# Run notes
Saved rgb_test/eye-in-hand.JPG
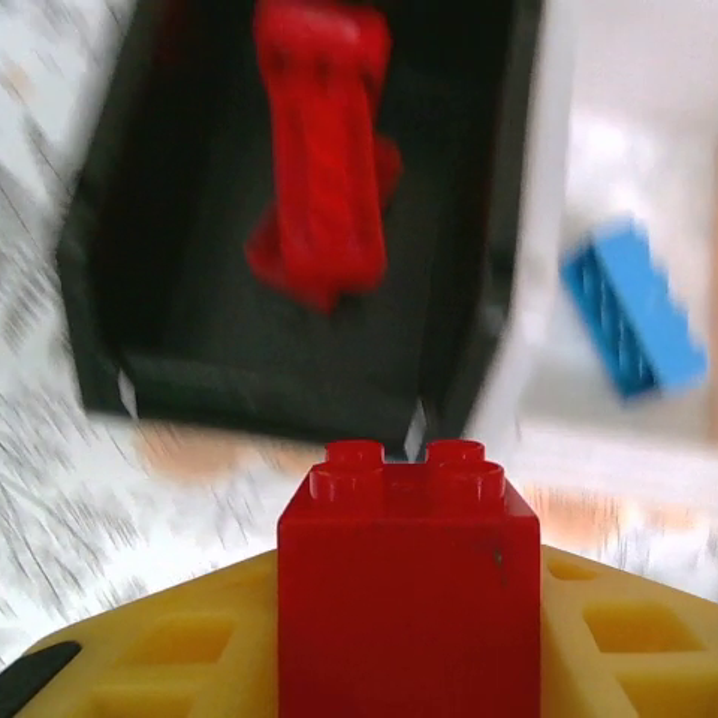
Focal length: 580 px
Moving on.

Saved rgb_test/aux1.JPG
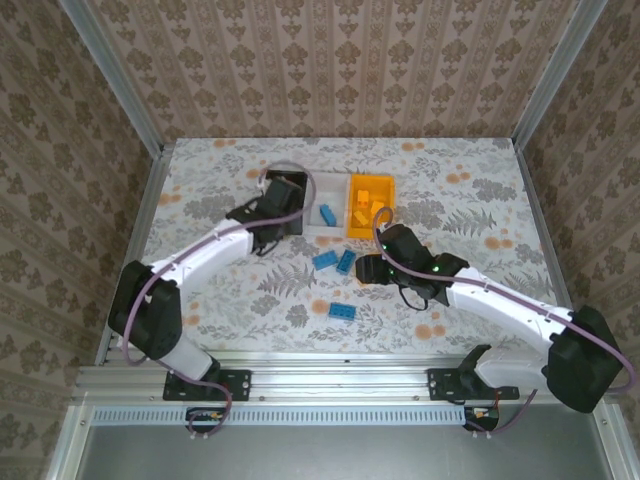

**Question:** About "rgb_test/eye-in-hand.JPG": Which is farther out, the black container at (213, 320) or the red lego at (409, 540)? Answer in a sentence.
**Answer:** Seen from the camera, of the black container at (213, 320) and the red lego at (409, 540) the further one is the black container.

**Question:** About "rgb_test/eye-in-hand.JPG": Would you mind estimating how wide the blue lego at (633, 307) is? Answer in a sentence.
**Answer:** Measured across, the blue lego at (633, 307) comes to 37 millimetres.

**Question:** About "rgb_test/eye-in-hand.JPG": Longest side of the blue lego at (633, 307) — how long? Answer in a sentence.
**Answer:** The overall length of the blue lego at (633, 307) works out to 63 millimetres.

